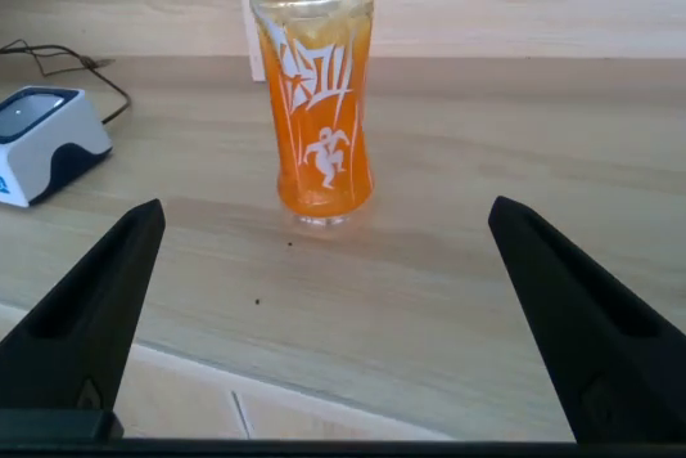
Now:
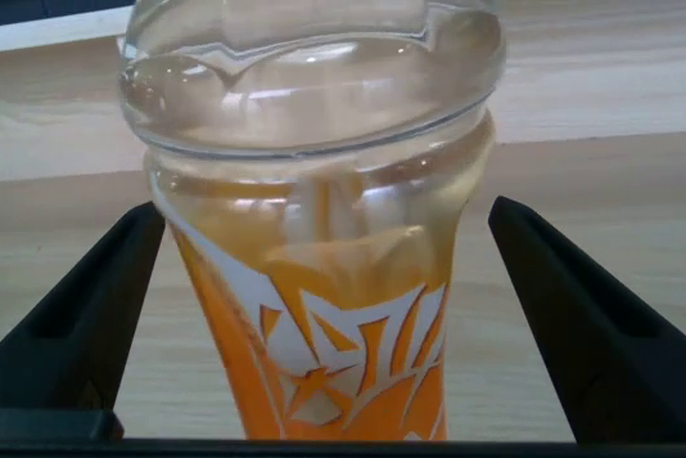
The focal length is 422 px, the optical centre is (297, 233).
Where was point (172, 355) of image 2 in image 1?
[245, 153]
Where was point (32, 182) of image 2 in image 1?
[158, 57]
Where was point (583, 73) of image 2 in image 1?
[597, 0]
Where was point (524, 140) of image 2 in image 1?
[540, 57]
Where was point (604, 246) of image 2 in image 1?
[544, 127]
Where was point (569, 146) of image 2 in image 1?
[575, 64]
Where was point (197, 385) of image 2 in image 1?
[257, 166]
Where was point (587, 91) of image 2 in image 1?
[599, 17]
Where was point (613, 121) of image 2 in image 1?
[619, 45]
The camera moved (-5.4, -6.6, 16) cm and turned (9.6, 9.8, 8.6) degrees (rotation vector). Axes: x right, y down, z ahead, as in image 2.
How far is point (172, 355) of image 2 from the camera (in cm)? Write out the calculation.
Same point in image 1: (245, 153)
Lens distortion: small
Corrected for the turn = (245, 153) rotated by (-9.6, -9.8, -8.6) degrees = (164, 237)
Disparity in y = 237 - 355 = -118 px
Pixels from centre = 237 - 233 = 4 px
Depth = (focal length * move down - pixels from centre * move ahead) / disparity = (422 * (-6.6) - 4 * 16) / (-118) = (-2785.2 - 64) / (-118) = -2849.2 / (-118) = 24.1 cm
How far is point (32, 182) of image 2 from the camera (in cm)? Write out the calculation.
Same point in image 1: (158, 57)
Lens distortion: small
Corrected for the turn = (158, 57) rotated by (-9.6, -9.8, -8.6) degrees = (61, 153)
Disparity in x = 61 - 32 = 29 px
Pixels from centre = 61 - 297 = -236 px
Depth = (focal length * move right - pixels from centre * move ahead) / disparity = (422 * (-5.4) - (-236) * 16) / 29 = (-2278.8 - (-3776)) / 29 = 1497.2 / 29 = 51.6 cm
